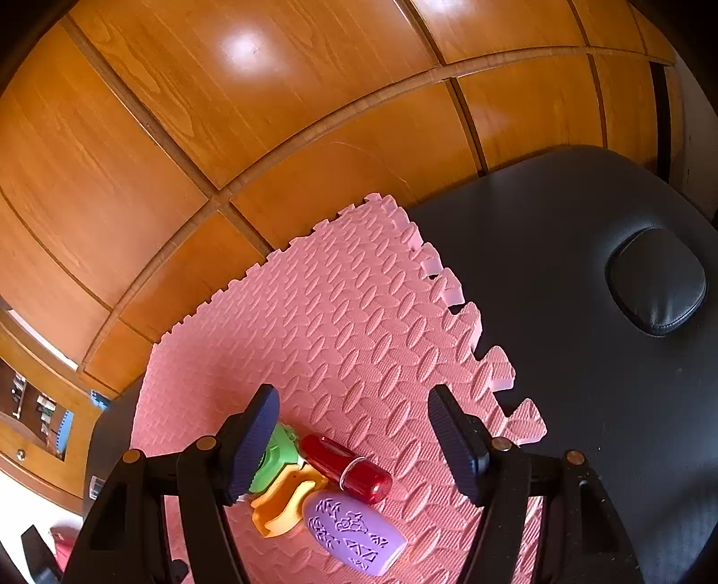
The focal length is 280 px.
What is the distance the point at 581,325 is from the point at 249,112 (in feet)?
1.395

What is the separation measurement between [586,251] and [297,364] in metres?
0.297

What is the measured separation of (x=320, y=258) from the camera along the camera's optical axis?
35.0cm

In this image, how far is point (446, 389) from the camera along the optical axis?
4.11 inches

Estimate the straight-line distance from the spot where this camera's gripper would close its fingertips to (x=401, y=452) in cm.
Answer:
7.6

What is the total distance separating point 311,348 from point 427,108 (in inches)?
14.06

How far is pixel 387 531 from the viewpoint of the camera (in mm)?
120

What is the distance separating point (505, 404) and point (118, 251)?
0.582 m

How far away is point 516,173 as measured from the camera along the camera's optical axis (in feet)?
0.981

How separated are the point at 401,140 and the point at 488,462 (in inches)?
15.69

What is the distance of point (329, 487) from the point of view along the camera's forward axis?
166 mm

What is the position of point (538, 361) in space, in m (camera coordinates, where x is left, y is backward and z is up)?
(-0.127, -0.157, -0.033)

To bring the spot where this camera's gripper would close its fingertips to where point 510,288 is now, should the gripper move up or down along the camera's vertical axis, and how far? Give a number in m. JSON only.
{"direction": "up", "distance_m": 0.057}

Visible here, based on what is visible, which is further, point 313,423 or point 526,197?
point 526,197

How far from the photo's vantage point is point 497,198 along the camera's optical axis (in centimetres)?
28.3

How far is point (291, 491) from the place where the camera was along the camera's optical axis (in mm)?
166

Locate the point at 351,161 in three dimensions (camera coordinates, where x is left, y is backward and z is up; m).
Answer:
(0.002, -0.352, 0.215)

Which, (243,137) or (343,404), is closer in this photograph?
(343,404)

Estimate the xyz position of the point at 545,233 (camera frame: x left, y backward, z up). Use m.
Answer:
(-0.189, -0.215, 0.078)

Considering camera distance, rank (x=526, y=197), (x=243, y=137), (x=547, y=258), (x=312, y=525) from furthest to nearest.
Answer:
1. (x=243, y=137)
2. (x=526, y=197)
3. (x=547, y=258)
4. (x=312, y=525)

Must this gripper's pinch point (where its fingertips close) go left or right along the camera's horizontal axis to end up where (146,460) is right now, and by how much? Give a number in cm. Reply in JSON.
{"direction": "left", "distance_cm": 6.7}

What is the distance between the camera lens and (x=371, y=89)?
0.278 m

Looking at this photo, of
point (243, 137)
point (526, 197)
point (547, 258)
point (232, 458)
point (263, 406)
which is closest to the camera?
point (232, 458)

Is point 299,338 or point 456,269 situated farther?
point 299,338

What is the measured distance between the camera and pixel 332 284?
1.011ft

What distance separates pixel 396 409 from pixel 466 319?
8.7cm

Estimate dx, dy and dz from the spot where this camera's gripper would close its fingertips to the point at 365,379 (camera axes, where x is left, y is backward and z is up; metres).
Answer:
(-0.009, -0.087, -0.016)
